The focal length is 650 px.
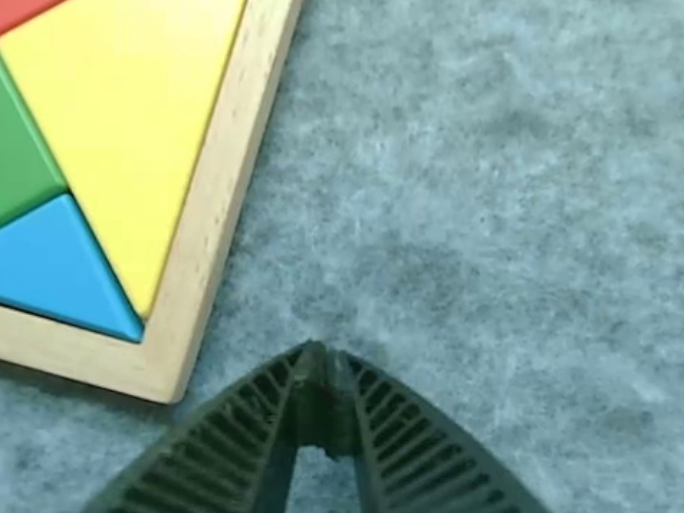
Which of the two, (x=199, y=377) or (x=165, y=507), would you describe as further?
(x=199, y=377)

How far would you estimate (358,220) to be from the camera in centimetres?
13.5

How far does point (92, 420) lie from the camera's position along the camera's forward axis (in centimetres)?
13.3

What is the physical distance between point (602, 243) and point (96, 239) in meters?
0.102

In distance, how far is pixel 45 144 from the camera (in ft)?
0.432

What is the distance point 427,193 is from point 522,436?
53 mm

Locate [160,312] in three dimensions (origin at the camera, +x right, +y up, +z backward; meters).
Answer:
(-0.035, -0.011, -0.128)

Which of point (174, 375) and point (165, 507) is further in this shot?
point (174, 375)

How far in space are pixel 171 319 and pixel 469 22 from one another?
88mm

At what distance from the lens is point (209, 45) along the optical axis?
13.3 centimetres

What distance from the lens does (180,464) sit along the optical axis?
0.304 ft

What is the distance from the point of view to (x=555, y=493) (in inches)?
5.00

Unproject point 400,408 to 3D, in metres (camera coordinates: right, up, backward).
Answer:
(0.009, -0.024, -0.104)

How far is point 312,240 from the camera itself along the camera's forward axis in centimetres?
13.5

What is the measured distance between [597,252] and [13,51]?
0.414ft

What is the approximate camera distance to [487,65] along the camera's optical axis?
0.138 meters

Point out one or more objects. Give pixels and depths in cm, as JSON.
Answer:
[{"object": "yellow triangle", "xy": [130, 104], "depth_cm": 13.2}, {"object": "tray", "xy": [242, 190], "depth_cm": 13.4}, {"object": "blue triangle", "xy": [29, 266], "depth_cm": 12.9}]
